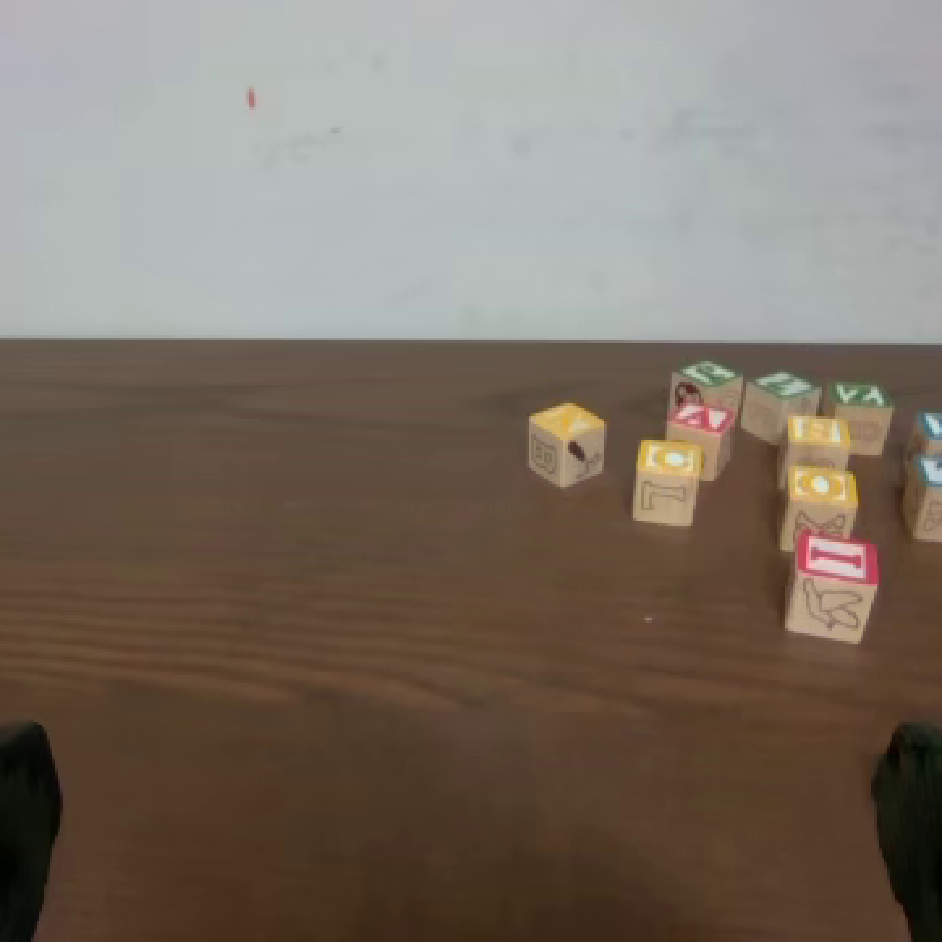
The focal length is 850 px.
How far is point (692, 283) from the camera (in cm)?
59.1
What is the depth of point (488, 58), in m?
0.53
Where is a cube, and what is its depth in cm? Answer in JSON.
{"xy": [833, 574], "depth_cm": 33.5}
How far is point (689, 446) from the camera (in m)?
0.42
